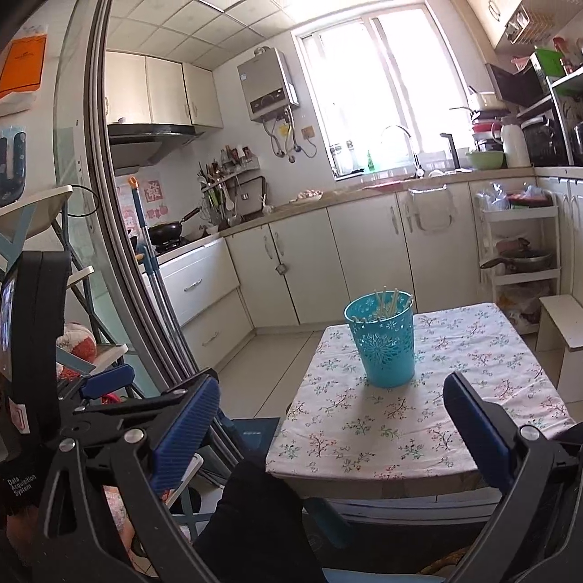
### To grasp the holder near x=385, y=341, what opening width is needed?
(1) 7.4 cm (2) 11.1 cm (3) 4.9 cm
2

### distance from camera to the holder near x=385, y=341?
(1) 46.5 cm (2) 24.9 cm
1

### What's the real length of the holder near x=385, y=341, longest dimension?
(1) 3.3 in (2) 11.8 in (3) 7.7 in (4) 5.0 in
3

